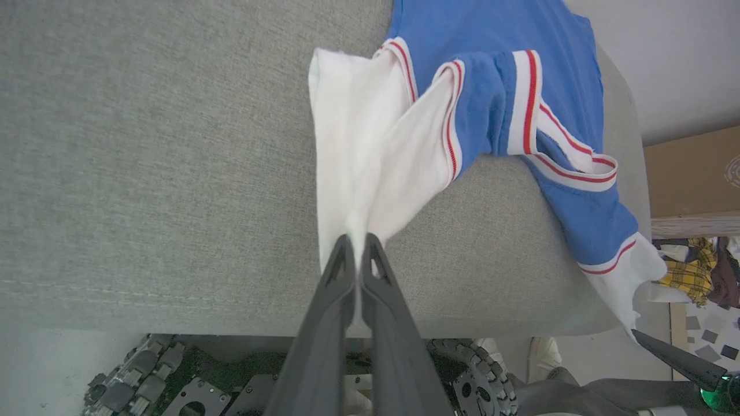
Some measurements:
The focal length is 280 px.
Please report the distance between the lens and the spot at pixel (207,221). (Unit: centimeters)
Approximately 14.0 cm.
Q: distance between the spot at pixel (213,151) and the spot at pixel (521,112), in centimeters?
I get 20.0 cm.
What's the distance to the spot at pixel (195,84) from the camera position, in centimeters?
That's 14.3 cm.
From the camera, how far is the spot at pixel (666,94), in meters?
Approximately 0.753 m.
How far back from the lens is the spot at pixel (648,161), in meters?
It's roughly 0.857 m from the lens.
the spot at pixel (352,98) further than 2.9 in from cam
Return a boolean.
True
